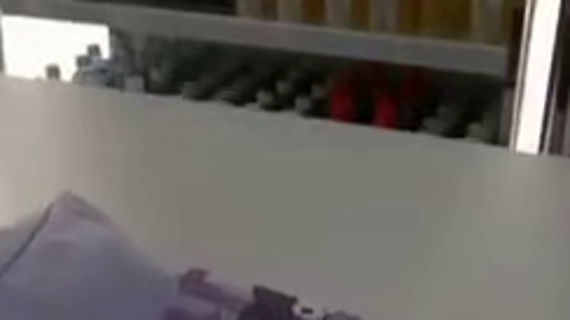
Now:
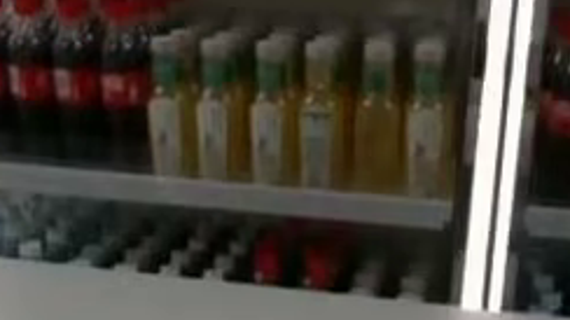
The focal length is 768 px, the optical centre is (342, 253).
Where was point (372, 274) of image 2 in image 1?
[443, 117]
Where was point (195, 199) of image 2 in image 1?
[272, 41]
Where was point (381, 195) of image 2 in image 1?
[447, 40]
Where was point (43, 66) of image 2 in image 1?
out of view
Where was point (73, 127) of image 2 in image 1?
out of view
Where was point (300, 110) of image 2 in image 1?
out of view
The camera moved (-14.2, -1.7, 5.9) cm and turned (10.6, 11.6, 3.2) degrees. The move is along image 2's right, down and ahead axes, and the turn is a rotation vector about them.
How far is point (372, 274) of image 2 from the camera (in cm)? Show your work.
In image 1: (443, 117)
Lens distortion: small
Corrected for the turn = (443, 117) rotated by (-10.6, -11.6, -3.2) degrees = (282, 260)
Shift in x = 282 - 372 = -90 px
Pixels from centre = 282 - 342 = -60 px
Depth = (focal length × move right - pixels from centre × move ahead) / shift = (768 × (-14.2) - (-60) × 5.9) / (-90) = (-10905.6 - (-354)) / (-90) = -10551.6 / (-90) = 117.2 cm
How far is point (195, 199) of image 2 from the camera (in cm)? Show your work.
In image 1: (272, 41)
Lens distortion: small
Corrected for the turn = (272, 41) rotated by (-10.6, -11.6, -3.2) degrees = (107, 192)
Shift in x = 107 - 195 = -88 px
Pixels from centre = 107 - 342 = -235 px
Depth = (focal length × move right - pixels from centre × move ahead) / shift = (768 × (-14.2) - (-235) × 5.9) / (-88) = (-10905.6 - (-1386.5)) / (-88) = -9519.1 / (-88) = 108.2 cm
